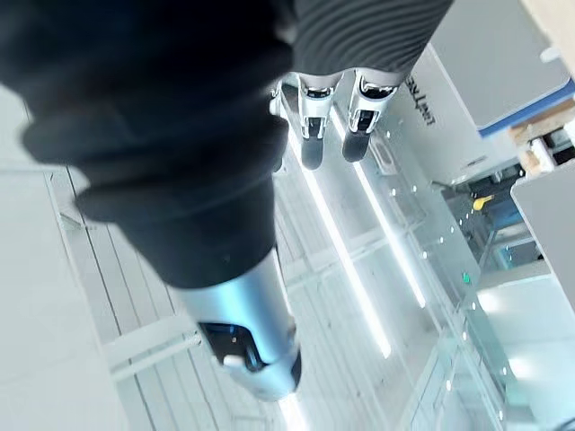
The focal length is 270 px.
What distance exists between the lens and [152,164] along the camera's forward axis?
6.4 cm

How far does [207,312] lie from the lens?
0.335 ft

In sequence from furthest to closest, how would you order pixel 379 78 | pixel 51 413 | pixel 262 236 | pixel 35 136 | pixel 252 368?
pixel 51 413 > pixel 252 368 > pixel 379 78 > pixel 262 236 > pixel 35 136

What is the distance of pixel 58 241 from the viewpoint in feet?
4.831

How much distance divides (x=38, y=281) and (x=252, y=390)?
1.669 meters

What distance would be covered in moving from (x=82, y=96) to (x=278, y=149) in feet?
0.146

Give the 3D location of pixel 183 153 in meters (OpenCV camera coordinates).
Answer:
(-0.022, -0.017, 0.064)

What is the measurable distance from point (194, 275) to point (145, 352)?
2280mm

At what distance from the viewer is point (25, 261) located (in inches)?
53.86

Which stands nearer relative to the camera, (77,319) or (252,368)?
(252,368)

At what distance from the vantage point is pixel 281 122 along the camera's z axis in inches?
2.98

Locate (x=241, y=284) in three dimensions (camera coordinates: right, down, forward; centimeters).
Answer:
(-1.3, 2.0, 9.2)

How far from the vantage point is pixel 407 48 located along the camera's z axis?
0.411 ft

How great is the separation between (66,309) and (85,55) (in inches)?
69.70

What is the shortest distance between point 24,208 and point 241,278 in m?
1.899

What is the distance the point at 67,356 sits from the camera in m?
1.327

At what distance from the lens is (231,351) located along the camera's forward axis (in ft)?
0.511

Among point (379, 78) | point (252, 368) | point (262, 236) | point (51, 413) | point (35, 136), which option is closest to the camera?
point (35, 136)

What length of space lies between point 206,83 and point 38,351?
1.766 m

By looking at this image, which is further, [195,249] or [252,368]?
[252,368]

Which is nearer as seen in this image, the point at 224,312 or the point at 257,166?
the point at 257,166

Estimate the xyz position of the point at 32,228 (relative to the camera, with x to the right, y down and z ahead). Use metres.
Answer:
(-1.299, 0.016, 1.429)

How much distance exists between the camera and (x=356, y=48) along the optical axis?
11.5 cm
